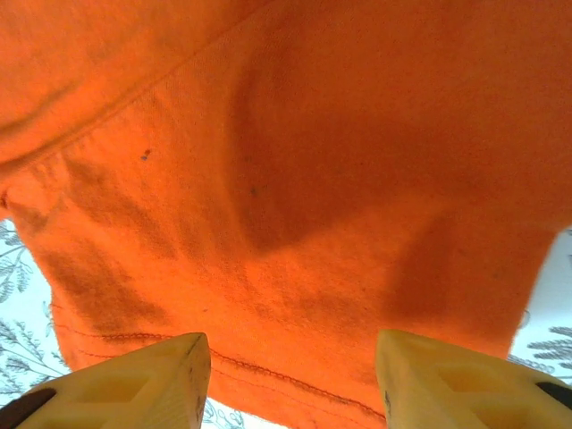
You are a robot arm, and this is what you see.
Quick one: depth of the surface at column 88, row 17 (meters)?
around 0.106 meters
Any idea how far the surface at column 105, row 33 is from the surface at column 398, row 130 (meters)?
around 0.093 meters
What's the 3D distance the surface at column 234, row 301 to the surface at column 528, row 357 (meters)?
around 0.089 meters
Measure the surface at column 257, row 172 to the surface at column 88, row 17, straight line. Give it in meters.
around 0.071 meters
Camera-to-surface at column 105, row 33 range (meters)?
around 0.106 meters
